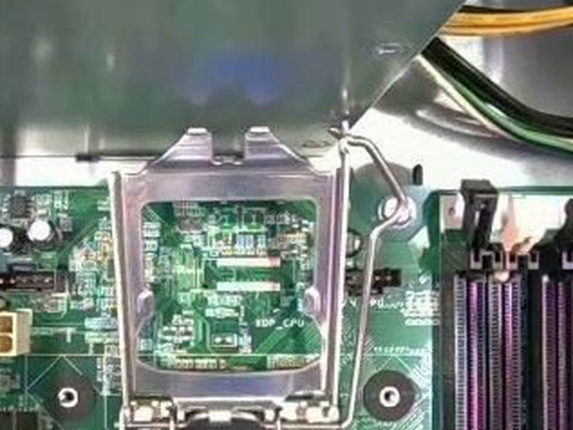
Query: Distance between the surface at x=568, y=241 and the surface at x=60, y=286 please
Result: That's roughly 0.113 m.
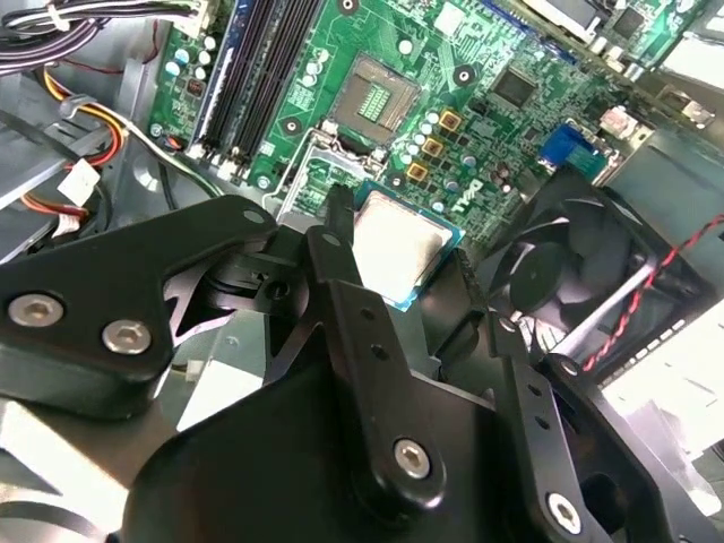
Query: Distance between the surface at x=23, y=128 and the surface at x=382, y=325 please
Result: That's roughly 0.223 m.
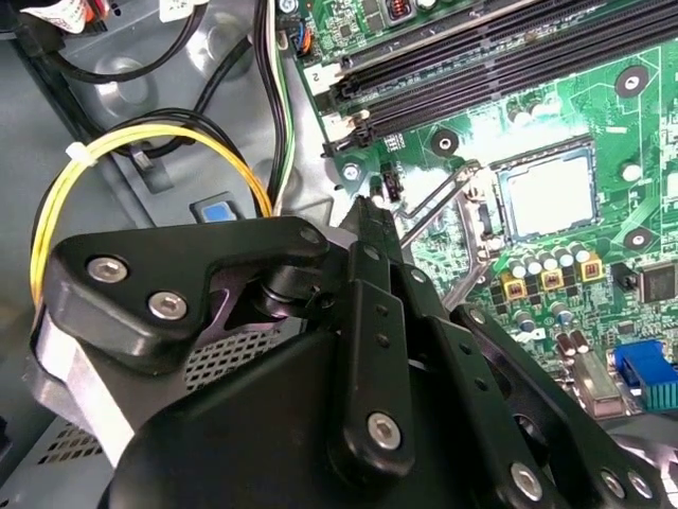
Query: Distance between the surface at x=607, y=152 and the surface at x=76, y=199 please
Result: That's roughly 0.234 m.
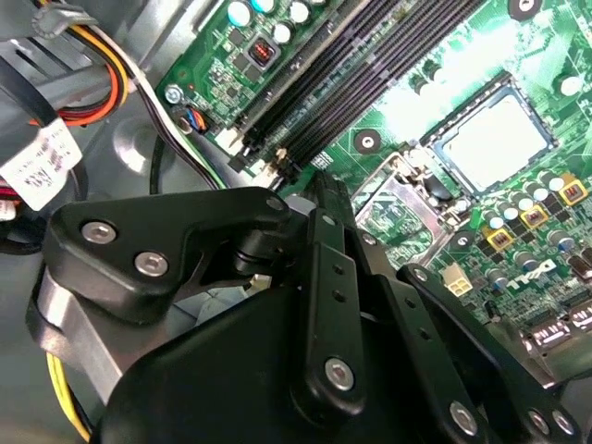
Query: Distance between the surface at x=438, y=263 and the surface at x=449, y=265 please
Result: That's roughly 0.006 m.
